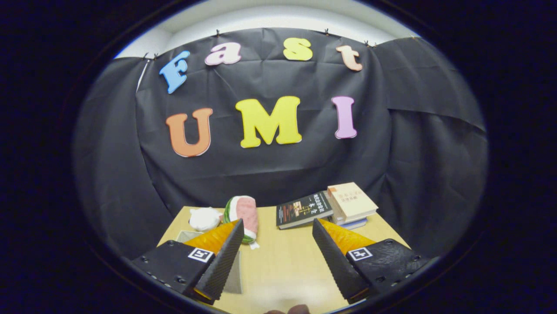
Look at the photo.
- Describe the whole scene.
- A wide, round camera view shows a light wooden table in front of a black cloth backdrop with large colourful letters on it. Books, a pink and green item and a fluffy white item sit toward the back of the table. Two black gripper fingers with orange-yellow inner parts reach in from the sides.
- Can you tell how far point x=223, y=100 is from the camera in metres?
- 0.686 m
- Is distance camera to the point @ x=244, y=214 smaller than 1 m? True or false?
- true
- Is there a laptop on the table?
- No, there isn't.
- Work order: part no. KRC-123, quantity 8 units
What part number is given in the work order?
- KRC-123
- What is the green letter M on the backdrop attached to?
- The letter M is yellow, not green, and it is on the black cloth.
